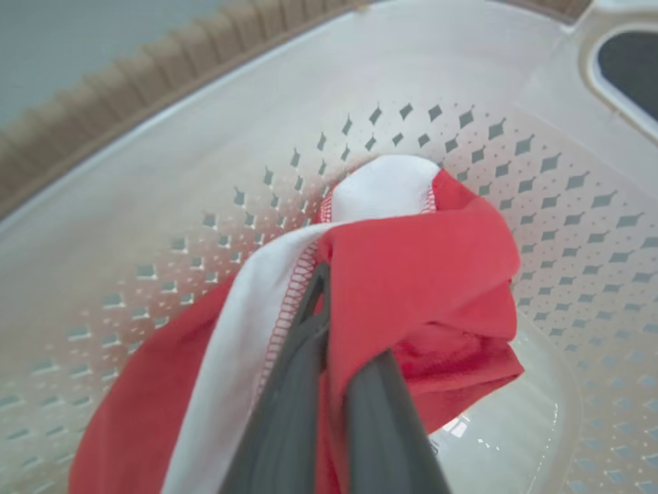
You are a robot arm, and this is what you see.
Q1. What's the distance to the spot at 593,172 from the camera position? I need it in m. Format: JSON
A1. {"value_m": 0.130}

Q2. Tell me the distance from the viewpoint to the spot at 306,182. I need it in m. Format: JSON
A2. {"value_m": 0.152}

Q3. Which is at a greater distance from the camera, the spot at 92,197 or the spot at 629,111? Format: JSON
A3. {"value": "spot at 629,111"}

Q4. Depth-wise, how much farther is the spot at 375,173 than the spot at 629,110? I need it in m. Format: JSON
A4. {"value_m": 0.055}

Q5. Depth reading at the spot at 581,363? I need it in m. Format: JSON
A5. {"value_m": 0.178}

